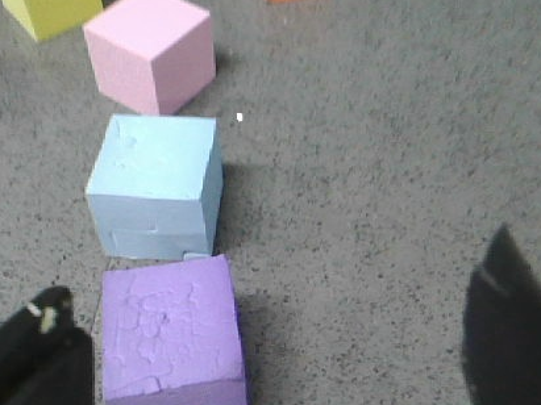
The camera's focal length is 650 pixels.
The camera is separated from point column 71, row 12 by 0.501 m.
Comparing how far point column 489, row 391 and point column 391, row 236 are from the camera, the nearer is point column 489, row 391.
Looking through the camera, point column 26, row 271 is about 0.372 m away.
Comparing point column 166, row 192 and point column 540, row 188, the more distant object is point column 540, row 188.
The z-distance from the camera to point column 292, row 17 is 0.519 m.
